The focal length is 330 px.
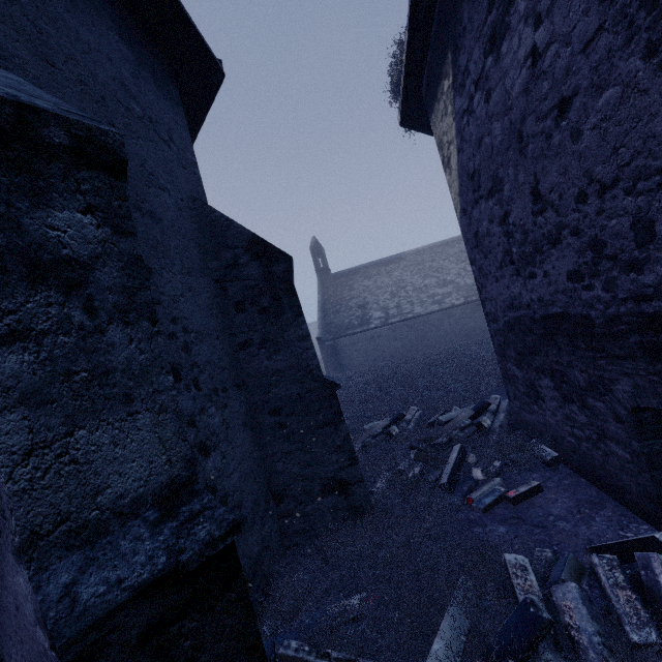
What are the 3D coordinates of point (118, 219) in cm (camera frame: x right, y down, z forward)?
(-102, -53, 159)

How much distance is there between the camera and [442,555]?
328 centimetres

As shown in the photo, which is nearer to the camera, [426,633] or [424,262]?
[426,633]

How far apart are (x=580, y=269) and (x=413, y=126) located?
19.0 feet

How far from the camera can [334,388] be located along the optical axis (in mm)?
4559

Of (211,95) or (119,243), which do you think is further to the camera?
(211,95)

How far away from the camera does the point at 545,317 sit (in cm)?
441

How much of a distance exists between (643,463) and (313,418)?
3.62 metres

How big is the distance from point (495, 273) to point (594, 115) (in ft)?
10.2

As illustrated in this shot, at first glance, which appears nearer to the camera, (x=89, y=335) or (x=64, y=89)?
(x=89, y=335)

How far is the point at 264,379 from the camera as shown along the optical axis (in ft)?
14.6

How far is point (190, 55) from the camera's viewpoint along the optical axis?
4.72 meters

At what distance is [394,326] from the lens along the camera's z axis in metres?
25.9

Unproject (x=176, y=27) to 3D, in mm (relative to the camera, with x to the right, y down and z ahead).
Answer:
(-1998, -3923, 4277)

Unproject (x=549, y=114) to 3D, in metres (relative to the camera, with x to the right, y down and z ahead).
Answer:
(2.13, -2.11, 3.22)

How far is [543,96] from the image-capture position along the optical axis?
3.24 metres

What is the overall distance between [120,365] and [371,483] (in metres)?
5.07

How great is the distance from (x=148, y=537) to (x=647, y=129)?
3816mm

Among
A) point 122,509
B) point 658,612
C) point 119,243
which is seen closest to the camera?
point 122,509

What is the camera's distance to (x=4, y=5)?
7.81 ft

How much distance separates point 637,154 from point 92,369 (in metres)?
3.73

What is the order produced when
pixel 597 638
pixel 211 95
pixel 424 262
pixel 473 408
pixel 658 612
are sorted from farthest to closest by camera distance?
pixel 424 262
pixel 473 408
pixel 211 95
pixel 658 612
pixel 597 638

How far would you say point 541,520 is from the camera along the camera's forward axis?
4.09 metres
